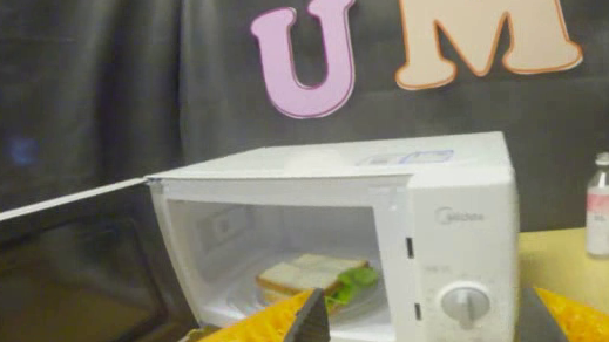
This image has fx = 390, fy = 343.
(1) What's the range from the camera to the microwave near x=417, y=236?
Solution: The range from the camera to the microwave near x=417, y=236 is 25.9cm.
(2) please estimate depth for the spot at pixel x=508, y=230
Solution: The depth of the spot at pixel x=508, y=230 is 22.9cm.
(3) Please tell me the depth of the spot at pixel x=331, y=189 as seen from the camera.
Solution: The spot at pixel x=331, y=189 sits 30.3cm from the camera.
